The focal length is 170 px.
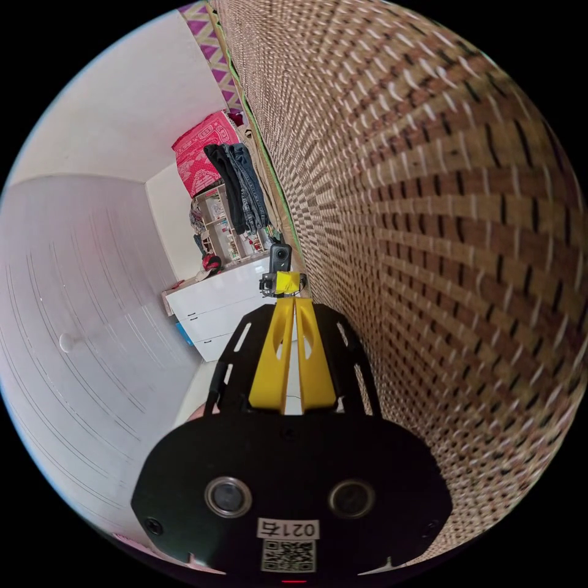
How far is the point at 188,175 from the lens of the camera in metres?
1.825

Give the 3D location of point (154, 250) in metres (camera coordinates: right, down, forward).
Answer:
(-2.590, -0.903, 2.443)

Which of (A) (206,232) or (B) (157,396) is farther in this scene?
(A) (206,232)

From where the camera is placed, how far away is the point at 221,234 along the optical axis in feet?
8.675

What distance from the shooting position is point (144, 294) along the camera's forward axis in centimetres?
211.5

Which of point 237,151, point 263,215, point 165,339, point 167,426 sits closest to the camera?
point 237,151

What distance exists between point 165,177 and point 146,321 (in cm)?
257.8

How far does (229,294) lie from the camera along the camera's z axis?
8.052 feet

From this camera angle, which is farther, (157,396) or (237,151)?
(157,396)

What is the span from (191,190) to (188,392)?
10.288 ft

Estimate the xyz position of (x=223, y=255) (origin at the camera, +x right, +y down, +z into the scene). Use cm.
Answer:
(-126.3, -76.7, 275.1)

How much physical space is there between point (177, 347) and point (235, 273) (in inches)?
66.16

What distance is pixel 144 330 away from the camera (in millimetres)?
1965

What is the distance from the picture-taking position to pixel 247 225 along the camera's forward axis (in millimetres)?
710

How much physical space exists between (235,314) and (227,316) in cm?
14.0

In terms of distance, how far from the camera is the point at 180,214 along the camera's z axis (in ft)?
8.219

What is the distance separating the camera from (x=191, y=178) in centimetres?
185.5

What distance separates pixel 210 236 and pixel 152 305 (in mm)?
1468

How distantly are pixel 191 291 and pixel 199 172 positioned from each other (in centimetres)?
174.9

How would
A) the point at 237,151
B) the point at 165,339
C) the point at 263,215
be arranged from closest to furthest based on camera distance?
the point at 237,151 < the point at 263,215 < the point at 165,339

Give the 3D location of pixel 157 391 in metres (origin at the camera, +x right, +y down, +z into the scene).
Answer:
(-1.979, 1.284, 1.794)

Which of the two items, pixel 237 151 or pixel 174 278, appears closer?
pixel 237 151

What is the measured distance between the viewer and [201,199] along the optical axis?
7.464 feet
